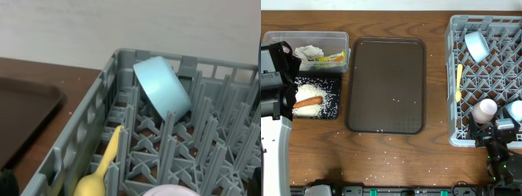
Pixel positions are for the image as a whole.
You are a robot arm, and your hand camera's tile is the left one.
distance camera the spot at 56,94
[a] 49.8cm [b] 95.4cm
[a] 49.8cm
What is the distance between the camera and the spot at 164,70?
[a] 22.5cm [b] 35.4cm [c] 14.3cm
[b] 35.4cm
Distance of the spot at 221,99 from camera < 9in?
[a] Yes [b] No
[b] No
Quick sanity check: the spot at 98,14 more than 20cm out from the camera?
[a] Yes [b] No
[a] Yes
